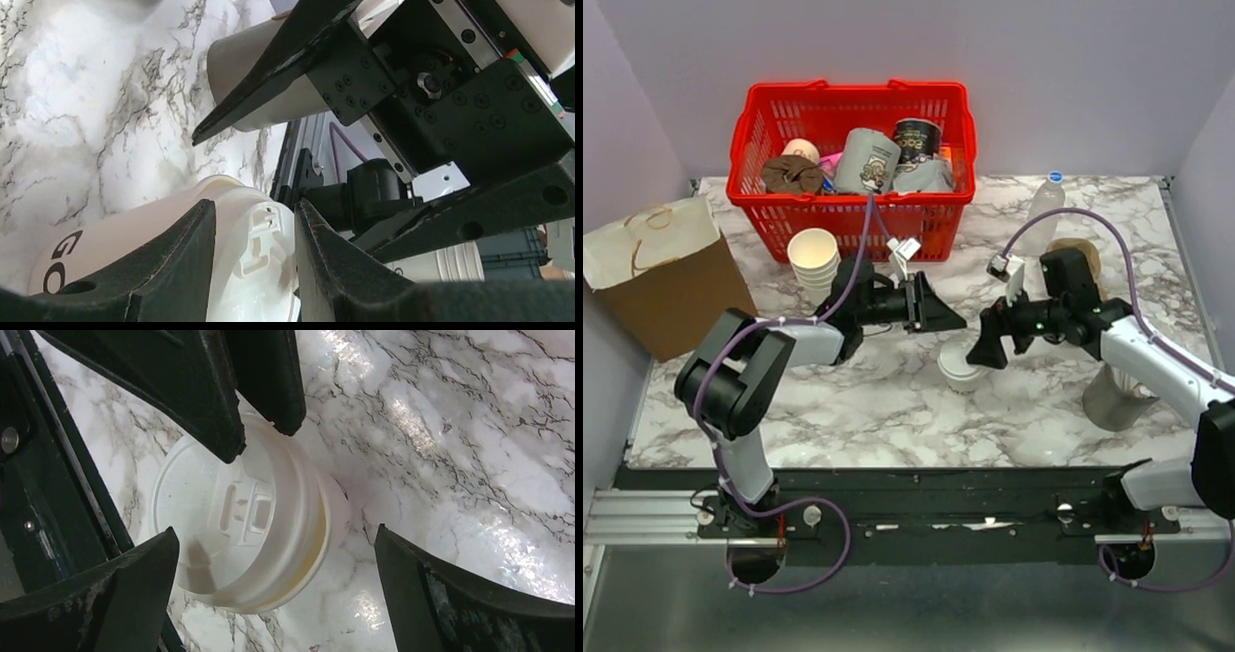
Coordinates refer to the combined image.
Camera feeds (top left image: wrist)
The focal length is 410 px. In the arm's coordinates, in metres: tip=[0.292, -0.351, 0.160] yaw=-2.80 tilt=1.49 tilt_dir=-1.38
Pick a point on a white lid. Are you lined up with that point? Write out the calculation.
White lid: pixel (246, 321)
Going straight down, the gripper lands at: (15, 262)
Offset right in the image: about 0.037 m
Offset up in the image: about -0.031 m
Image right, in the arm's axes = (cos(yaw), sin(yaw)) = (cos(-2.80), sin(-2.80)) = (-0.942, -0.335)
Image up, in the arm's axes = (-sin(yaw), cos(yaw)) = (0.335, -0.942)
Move = offset right * image right + offset up * image up = 0.037 * (-0.942, -0.335) + (-0.031) * (0.335, -0.942) = (-0.045, 0.017) m
Goal = tip + move = (0.292, -0.351) + (-0.045, 0.017) = (0.247, -0.334) m
Distance to move = sqrt((-0.045)^2 + 0.017^2) = 0.048 m
Lined up (within 0.02 m)? 0.048 >= 0.02, so no
